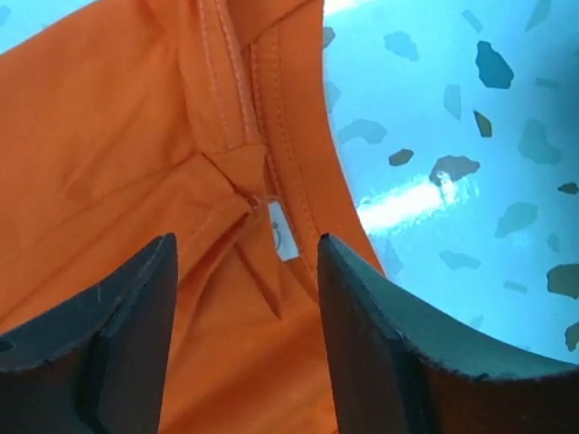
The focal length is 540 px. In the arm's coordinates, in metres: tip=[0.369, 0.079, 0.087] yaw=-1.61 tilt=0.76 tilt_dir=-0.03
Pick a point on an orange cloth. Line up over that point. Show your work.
Orange cloth: at (162, 111)
Where the gripper would land: (247, 219)
Offset right in the picture: about -0.033 m
Offset up in the picture: about 0.039 m
Picture right, in the arm's axes = (cos(yaw), sin(yaw)) = (cos(-1.61), sin(-1.61)) = (-0.039, -0.999)
Picture up, in the arm's axes = (-sin(yaw), cos(yaw)) = (0.999, -0.039)
Move = offset right * picture right + offset up * picture up = -0.033 * (-0.039, -0.999) + 0.039 * (0.999, -0.039) = (0.040, 0.031) m
Goal = tip + move = (0.369, 0.079) + (0.040, 0.031) = (0.409, 0.110) m
Distance to move = sqrt(0.040^2 + 0.031^2) = 0.051 m
Lined up before the move (within 0.02 m)? 0.051 >= 0.02, so no
